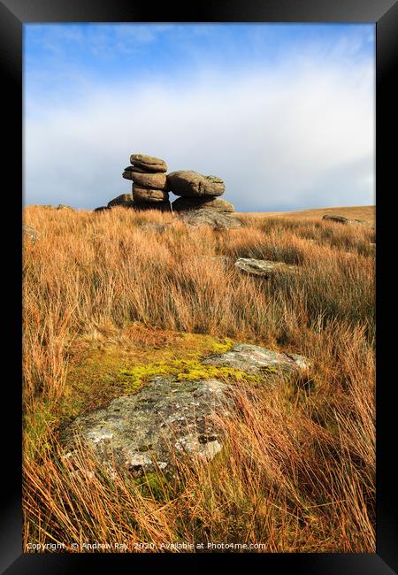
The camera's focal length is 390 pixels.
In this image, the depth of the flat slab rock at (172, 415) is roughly 261.5 centimeters.
